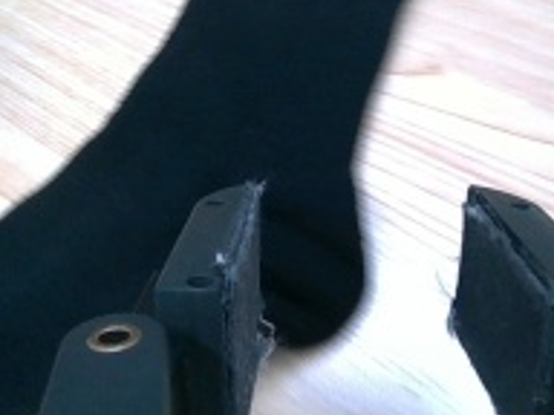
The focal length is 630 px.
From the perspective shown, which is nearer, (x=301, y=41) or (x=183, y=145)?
(x=183, y=145)

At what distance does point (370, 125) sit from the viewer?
188mm

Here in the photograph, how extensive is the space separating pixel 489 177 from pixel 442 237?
25 millimetres

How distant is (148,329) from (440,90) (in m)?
0.148

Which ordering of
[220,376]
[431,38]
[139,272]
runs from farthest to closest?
1. [431,38]
2. [139,272]
3. [220,376]

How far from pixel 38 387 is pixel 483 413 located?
101 millimetres

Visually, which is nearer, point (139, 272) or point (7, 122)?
point (139, 272)

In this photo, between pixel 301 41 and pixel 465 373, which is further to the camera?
pixel 301 41

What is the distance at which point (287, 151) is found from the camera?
0.183 meters

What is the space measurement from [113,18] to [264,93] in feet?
0.225

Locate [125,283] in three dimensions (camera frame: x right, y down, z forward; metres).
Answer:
(-0.038, 0.019, 0.161)

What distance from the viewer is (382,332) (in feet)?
0.490

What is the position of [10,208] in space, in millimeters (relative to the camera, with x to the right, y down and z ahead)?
(-74, 0, 180)

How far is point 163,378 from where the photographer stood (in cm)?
6.3

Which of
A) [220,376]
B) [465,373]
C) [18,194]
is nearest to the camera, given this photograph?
[220,376]

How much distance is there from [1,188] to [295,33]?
0.104m

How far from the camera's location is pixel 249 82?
0.199 m

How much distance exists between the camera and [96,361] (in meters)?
0.066

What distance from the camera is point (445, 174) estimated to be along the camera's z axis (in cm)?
17.5

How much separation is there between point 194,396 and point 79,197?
0.383 feet

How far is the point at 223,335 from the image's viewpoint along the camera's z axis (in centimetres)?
7.3

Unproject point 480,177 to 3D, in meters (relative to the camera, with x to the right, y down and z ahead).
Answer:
(0.057, -0.008, 0.174)

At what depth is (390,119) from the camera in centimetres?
18.8
